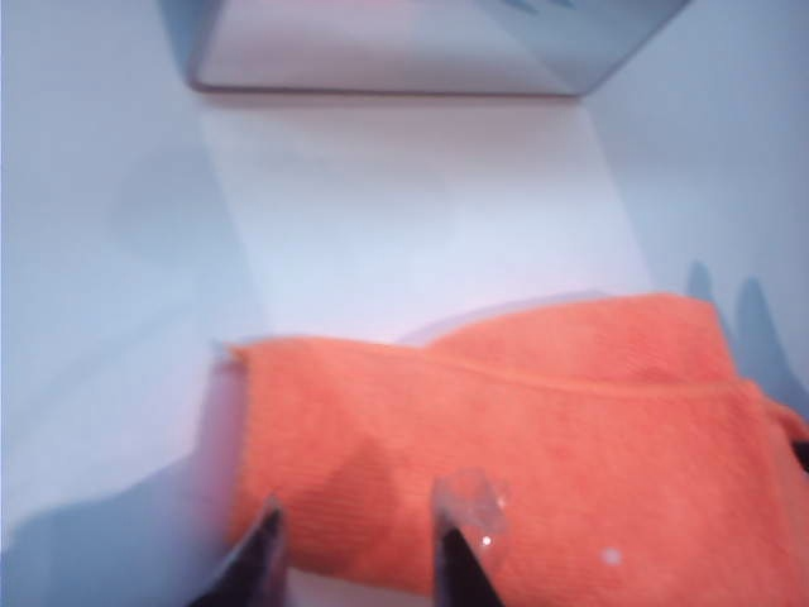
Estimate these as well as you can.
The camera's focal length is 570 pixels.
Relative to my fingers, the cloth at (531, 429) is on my right.
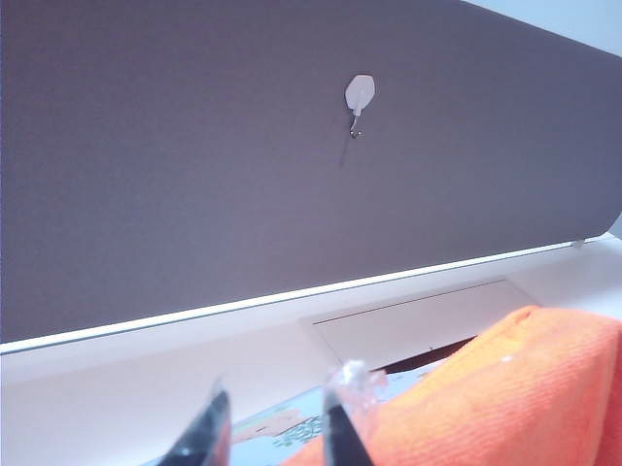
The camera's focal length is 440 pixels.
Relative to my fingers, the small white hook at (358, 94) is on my right.
